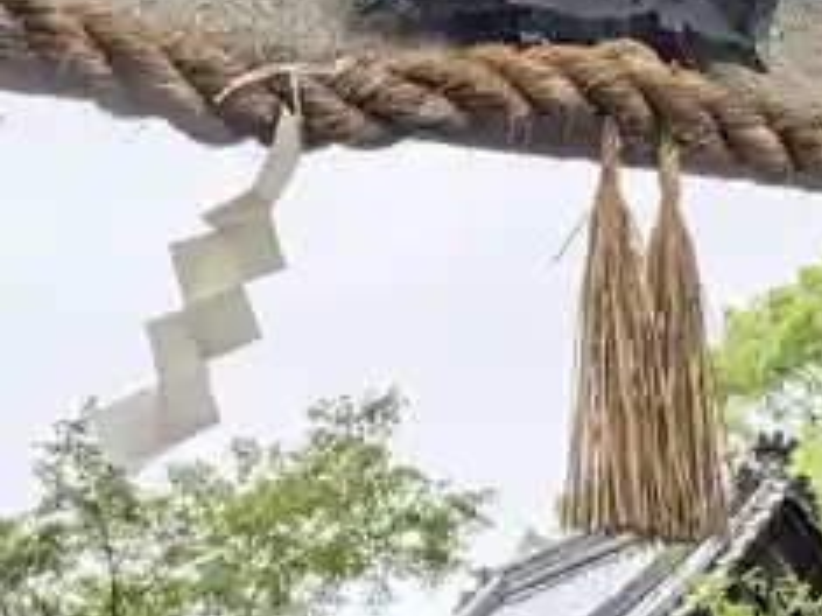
What is the longest measurement of the hanging straw tassel at (613, 376) in metres? Tell me briefly.
It comes to about 0.45 m.
Find the distance between the white zigzag paper streamer at (204, 316) and the camera. Measure in metres. Tell me briefly.
I'd say 3.38 m.
The white zigzag paper streamer at (204, 316), length end to end in metres? Tell me briefly.
I make the white zigzag paper streamer at (204, 316) about 0.44 m.
Work out how far the hanging straw tassel at (613, 376) is from the camera's viewpoint. Measure in metres. Tell me briefly.
Depth: 3.39 m.
